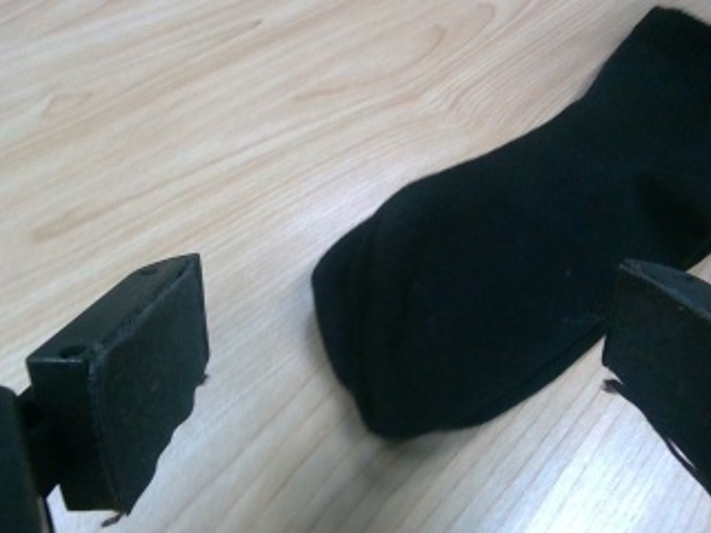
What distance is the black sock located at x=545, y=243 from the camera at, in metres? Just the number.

0.17

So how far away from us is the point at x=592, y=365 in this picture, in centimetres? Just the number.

16

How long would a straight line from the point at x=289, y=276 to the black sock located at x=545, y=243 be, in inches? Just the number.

4

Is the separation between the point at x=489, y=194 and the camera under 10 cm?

No.

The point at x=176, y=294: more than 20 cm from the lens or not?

No.

